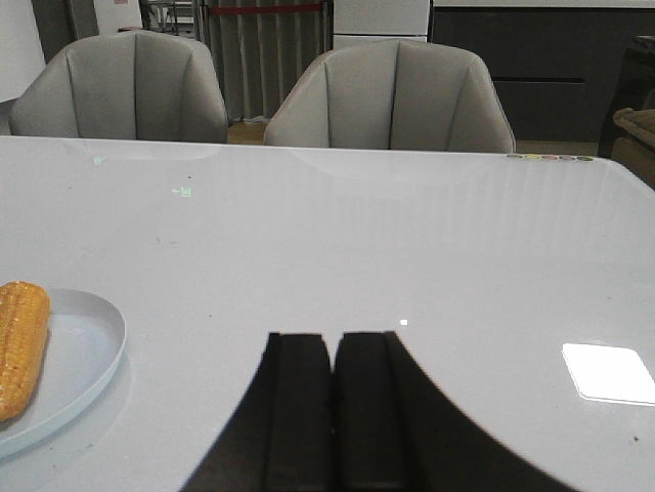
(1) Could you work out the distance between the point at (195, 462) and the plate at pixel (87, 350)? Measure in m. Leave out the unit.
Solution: 0.152
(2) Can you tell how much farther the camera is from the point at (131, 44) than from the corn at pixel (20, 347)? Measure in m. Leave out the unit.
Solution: 0.861
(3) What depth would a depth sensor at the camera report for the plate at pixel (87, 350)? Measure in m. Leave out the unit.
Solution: 0.400
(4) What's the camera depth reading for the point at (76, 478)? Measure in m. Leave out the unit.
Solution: 0.297
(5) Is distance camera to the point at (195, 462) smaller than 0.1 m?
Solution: No.
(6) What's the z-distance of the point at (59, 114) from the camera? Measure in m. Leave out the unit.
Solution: 1.175
